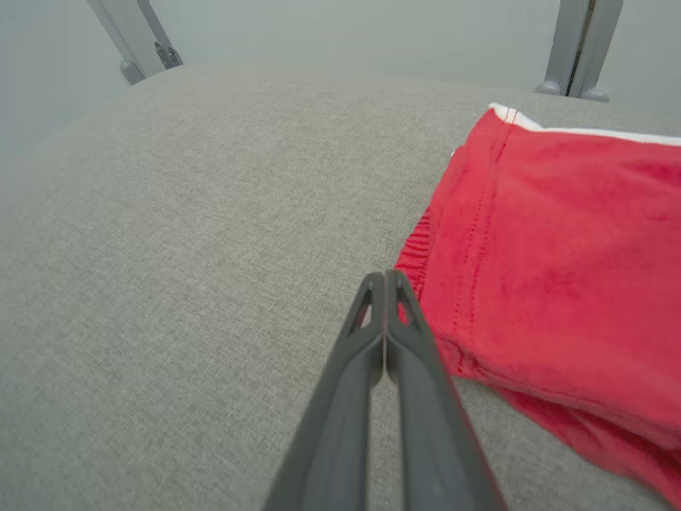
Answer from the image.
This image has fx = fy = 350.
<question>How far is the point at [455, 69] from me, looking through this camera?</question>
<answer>59.3 centimeters</answer>
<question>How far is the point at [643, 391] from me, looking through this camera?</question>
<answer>9.0 centimeters</answer>
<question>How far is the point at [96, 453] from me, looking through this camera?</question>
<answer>17.1 centimeters</answer>
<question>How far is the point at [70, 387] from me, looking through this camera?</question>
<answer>19.6 centimeters</answer>
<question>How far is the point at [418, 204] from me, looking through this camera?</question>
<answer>21.1 centimeters</answer>
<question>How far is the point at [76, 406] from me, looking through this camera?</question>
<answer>18.8 centimeters</answer>
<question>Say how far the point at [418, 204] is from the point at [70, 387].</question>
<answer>21.8 centimeters</answer>
